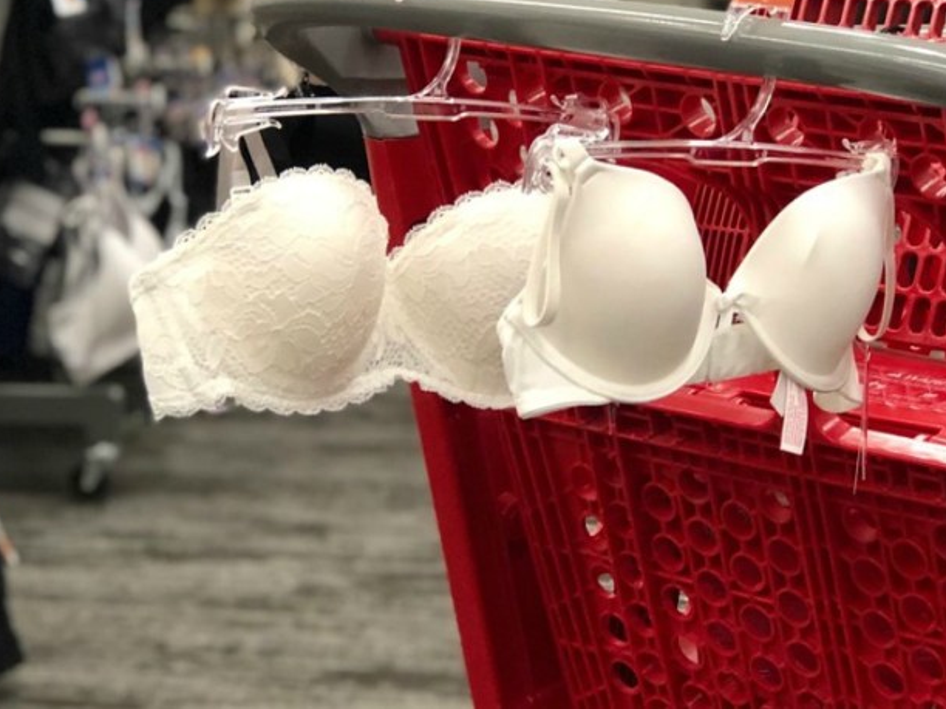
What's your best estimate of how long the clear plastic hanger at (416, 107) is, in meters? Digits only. 0.27
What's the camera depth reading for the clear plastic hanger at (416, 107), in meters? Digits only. 1.97
